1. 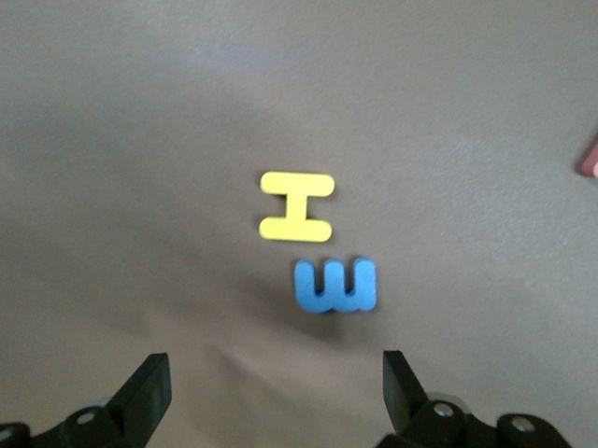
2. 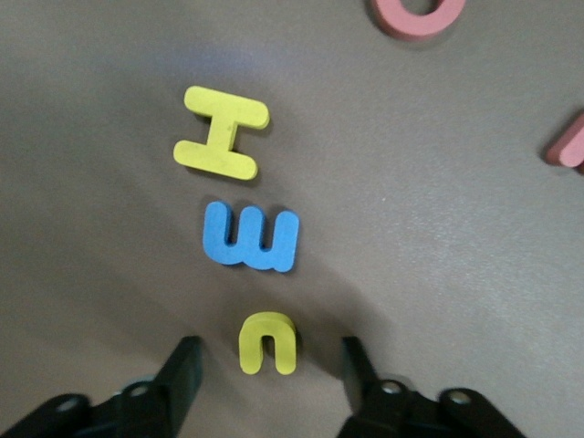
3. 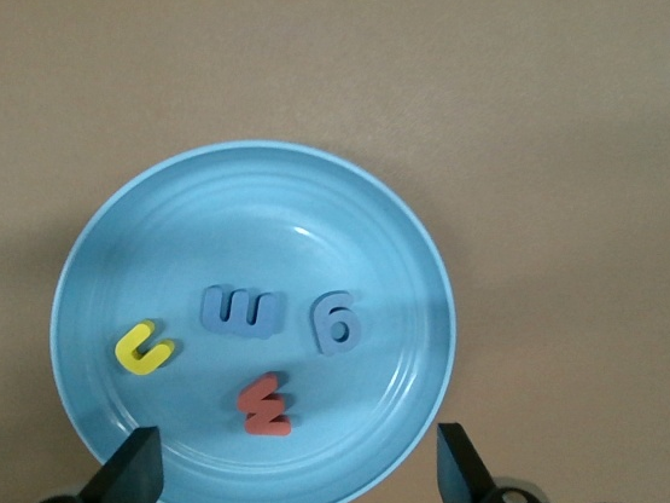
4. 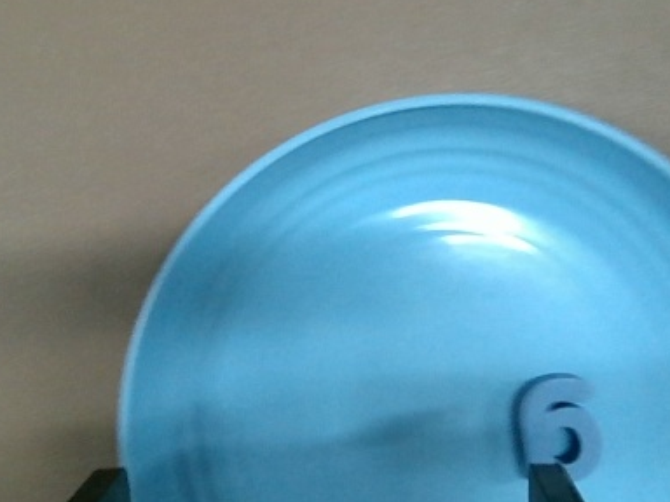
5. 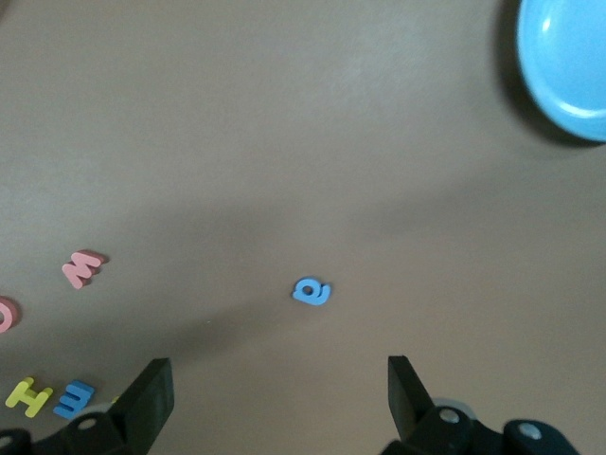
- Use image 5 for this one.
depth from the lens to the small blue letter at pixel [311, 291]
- 14.0 inches.
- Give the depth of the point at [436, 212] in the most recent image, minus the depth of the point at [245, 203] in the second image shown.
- 8.2 inches.
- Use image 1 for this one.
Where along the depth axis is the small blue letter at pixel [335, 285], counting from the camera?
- 6.6 inches.
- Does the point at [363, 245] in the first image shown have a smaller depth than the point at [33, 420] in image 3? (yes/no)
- Yes.
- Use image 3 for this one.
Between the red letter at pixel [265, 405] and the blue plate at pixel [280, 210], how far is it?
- 4.1 inches.
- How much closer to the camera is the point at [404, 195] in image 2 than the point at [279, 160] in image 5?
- 7.3 inches.
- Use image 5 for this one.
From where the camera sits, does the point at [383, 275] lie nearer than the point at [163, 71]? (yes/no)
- No.
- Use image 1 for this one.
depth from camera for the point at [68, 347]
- 7.3 inches.
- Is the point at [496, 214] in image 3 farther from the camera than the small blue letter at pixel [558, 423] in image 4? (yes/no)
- Yes.
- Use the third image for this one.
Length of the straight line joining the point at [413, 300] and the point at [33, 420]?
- 8.4 inches.
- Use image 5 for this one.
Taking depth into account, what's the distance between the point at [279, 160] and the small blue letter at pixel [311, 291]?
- 5.0 inches.
